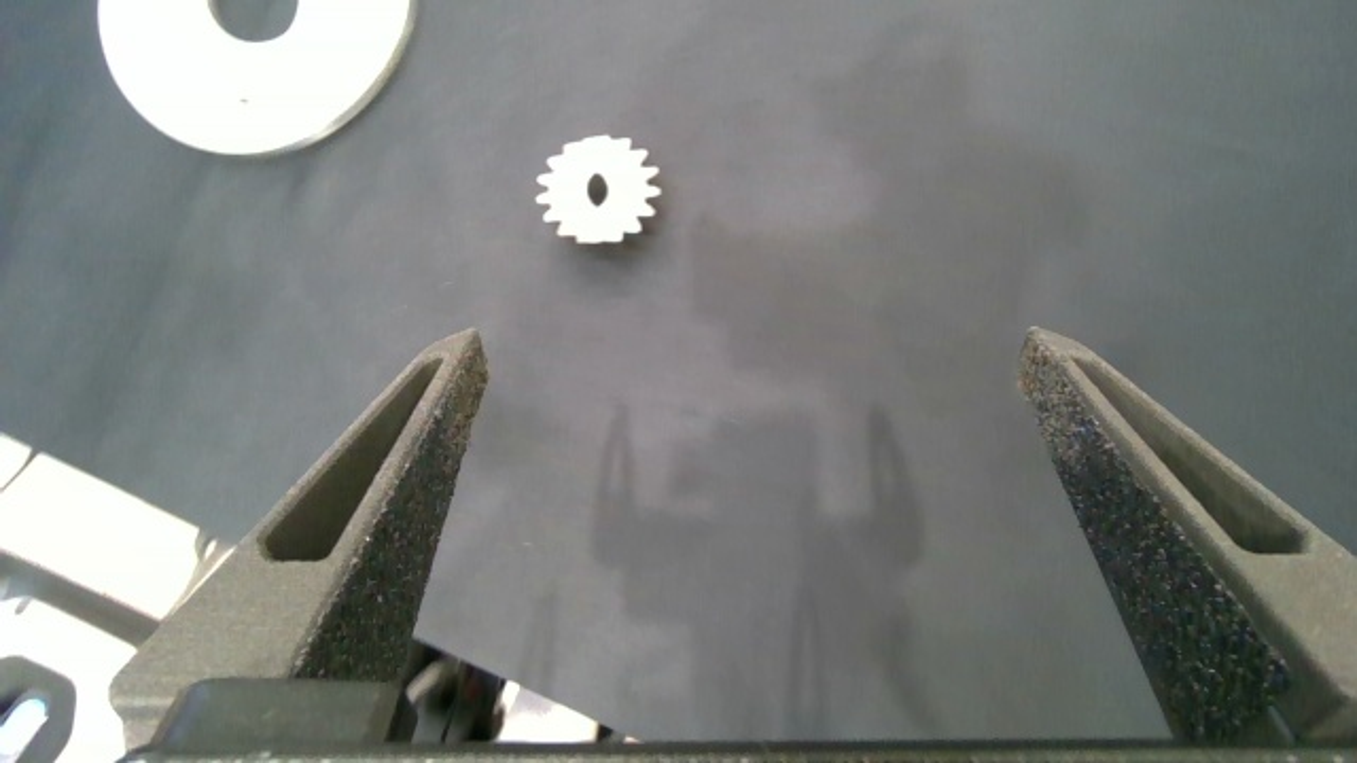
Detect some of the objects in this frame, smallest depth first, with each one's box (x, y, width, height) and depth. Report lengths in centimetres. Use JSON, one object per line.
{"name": "white plastic gear", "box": [536, 136, 126, 108], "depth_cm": 26.4}
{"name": "white ring", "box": [98, 0, 315, 155], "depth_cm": 30.1}

